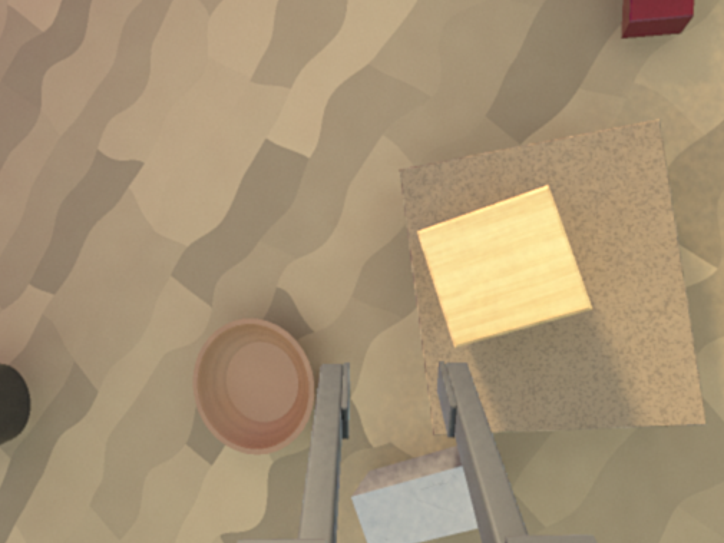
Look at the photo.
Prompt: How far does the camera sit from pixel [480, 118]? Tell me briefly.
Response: 249 millimetres, roughly.

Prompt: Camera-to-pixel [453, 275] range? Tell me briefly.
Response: Depth: 170 millimetres.

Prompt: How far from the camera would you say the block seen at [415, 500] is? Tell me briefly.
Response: I'd say 224 millimetres.

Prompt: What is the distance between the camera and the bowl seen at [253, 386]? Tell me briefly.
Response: Maybe 280 millimetres.

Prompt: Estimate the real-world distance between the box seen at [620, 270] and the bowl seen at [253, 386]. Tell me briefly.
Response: About 201 millimetres.

